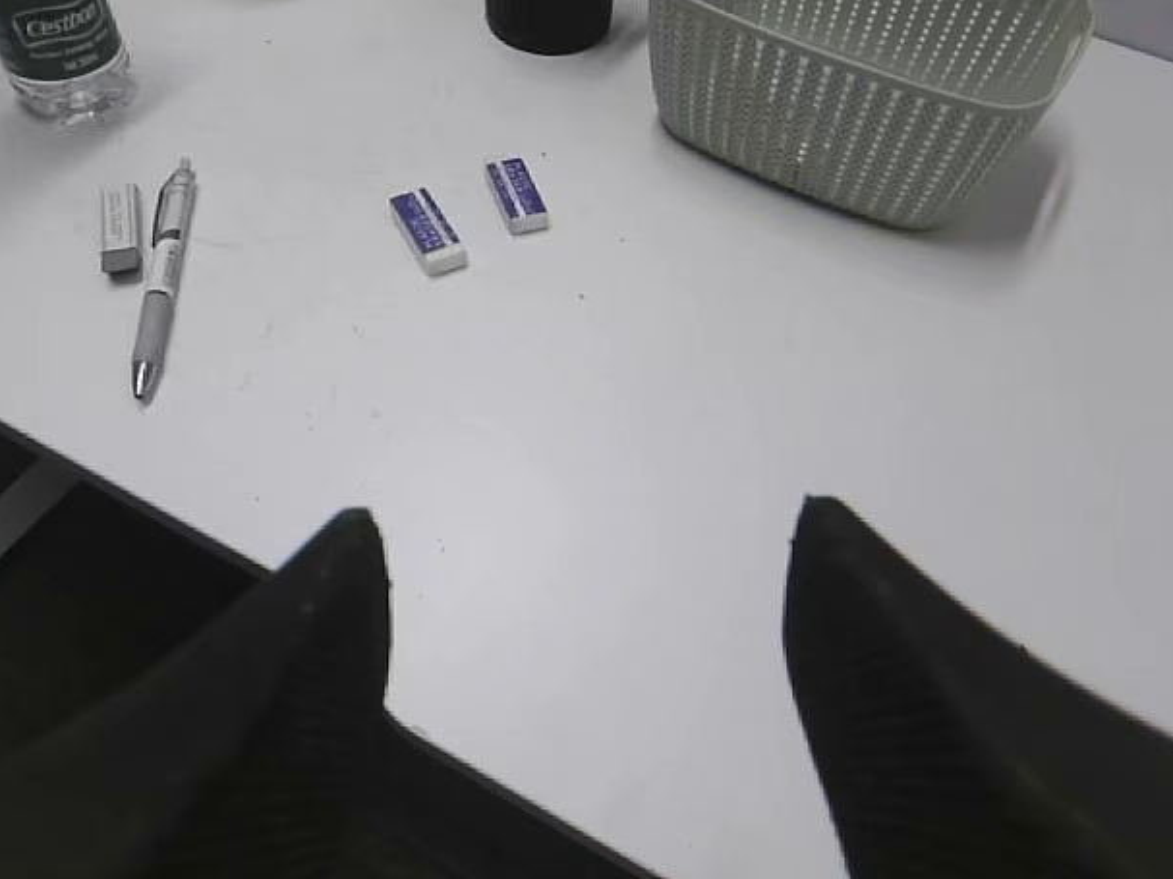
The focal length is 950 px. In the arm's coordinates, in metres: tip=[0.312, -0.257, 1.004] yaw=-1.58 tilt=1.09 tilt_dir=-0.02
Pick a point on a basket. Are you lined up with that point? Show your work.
Basket: pixel (851, 87)
Going straight down, the gripper lands: below the image
Offset right in the image: about 0.127 m
Offset up in the image: about 0.314 m
Image right, in the arm's axes = (cos(yaw), sin(yaw)) = (cos(-1.58), sin(-1.58)) = (-0.009, -1.000)
Image up, in the arm's axes = (-sin(yaw), cos(yaw)) = (1.000, -0.009)
Move = offset right * image right + offset up * image up = 0.127 * (-0.009, -1.000) + 0.314 * (1.000, -0.009) = (0.313, -0.130) m
New position = tip + move = (0.312, -0.257) + (0.313, -0.130) = (0.625, -0.387) m
Length of the move = sqrt(0.313^2 + (-0.130)^2) = 0.339 m
Lined up (within 0.02 m)? 0.339 >= 0.02, so no
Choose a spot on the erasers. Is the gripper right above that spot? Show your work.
Erasers: pixel (428, 232)
Going straight down, the gripper lands: below the image
Offset right in the image: about -0.068 m
Offset up in the image: about 0.279 m
Image right, in the arm's axes = (cos(yaw), sin(yaw)) = (cos(-1.58), sin(-1.58)) = (-0.009, -1.000)
Image up, in the arm's axes = (-sin(yaw), cos(yaw)) = (1.000, -0.009)
Move = offset right * image right + offset up * image up = -0.068 * (-0.009, -1.000) + 0.279 * (1.000, -0.009) = (0.280, 0.065) m
New position = tip + move = (0.312, -0.257) + (0.280, 0.065) = (0.592, -0.192) m
Length of the move = sqrt(0.280^2 + 0.065^2) = 0.287 m
Lined up (within 0.02 m)? 0.287 >= 0.02, so no
